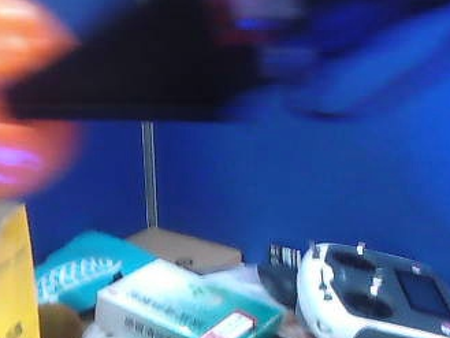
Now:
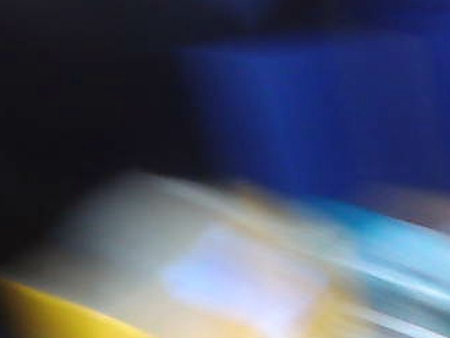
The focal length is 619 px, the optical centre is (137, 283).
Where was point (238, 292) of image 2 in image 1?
out of view
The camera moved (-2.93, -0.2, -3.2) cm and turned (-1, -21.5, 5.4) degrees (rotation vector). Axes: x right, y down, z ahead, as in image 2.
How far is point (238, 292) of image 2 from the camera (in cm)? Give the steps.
Match in image 1: out of view, so can't triangulate
Estimated depth ≈ 32.9 cm
